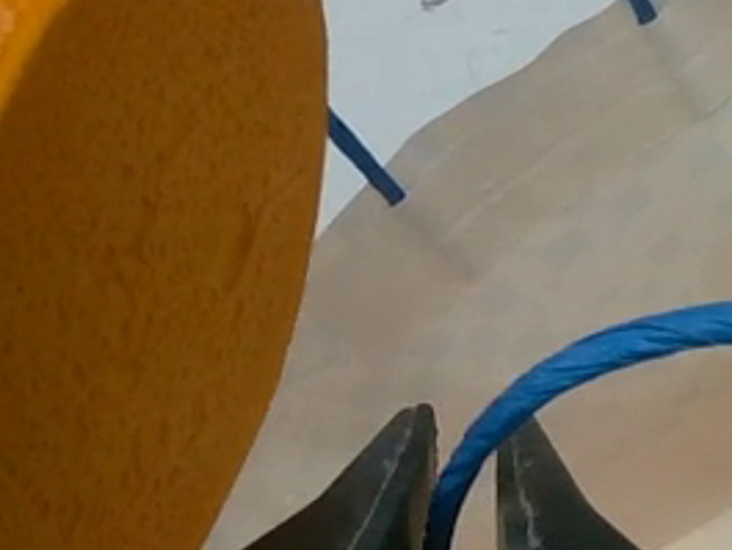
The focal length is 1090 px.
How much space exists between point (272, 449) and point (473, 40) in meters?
0.43

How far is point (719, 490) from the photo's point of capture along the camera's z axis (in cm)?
43.5

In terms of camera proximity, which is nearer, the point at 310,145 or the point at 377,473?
the point at 377,473

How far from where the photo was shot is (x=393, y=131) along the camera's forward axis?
0.69m

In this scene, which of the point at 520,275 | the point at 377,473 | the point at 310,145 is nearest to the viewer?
the point at 377,473

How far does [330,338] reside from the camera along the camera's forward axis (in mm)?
296

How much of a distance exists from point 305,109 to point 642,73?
0.412 feet

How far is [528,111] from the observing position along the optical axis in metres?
0.27

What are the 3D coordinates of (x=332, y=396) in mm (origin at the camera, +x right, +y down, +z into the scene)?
(-9, 35, 311)

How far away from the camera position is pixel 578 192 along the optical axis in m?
0.29

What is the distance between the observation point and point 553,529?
0.10 m

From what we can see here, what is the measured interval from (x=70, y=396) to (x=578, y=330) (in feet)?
0.71

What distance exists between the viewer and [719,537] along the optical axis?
45.1cm

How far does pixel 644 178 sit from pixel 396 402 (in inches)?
3.88

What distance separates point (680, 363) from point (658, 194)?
0.261 feet

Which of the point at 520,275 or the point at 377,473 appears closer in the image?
the point at 377,473

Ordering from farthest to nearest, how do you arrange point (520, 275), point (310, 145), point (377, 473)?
point (520, 275), point (310, 145), point (377, 473)

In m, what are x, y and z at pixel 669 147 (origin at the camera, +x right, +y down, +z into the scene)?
(0.083, -0.035, 0.289)

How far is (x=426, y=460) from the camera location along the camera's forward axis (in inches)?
5.30

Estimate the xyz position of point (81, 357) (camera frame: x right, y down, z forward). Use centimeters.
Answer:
(-3.5, 1.0, 13.9)

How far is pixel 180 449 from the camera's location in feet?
0.56

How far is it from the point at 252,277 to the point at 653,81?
0.469 feet
